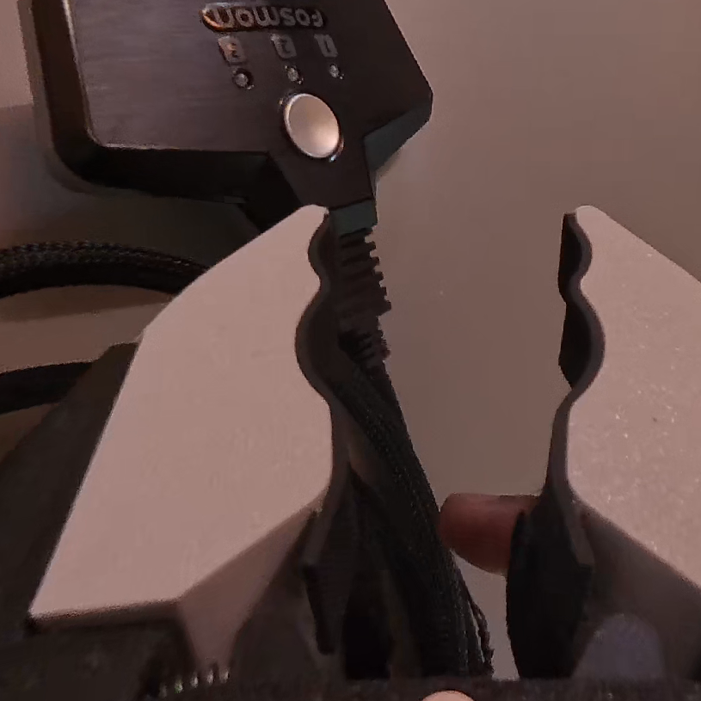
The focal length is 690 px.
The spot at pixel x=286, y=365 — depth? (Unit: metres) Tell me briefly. Estimated at 0.092 m.
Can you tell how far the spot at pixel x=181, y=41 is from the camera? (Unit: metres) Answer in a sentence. It's roughly 0.134 m from the lens.
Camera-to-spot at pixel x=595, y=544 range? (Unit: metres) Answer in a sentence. Its depth is about 0.070 m.
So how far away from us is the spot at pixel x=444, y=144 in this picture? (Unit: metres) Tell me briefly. Estimated at 0.203 m.
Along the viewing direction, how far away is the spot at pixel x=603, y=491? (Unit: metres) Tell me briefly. 0.072 m.
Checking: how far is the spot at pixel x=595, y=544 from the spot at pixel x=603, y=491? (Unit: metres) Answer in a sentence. They're about 0.005 m apart.
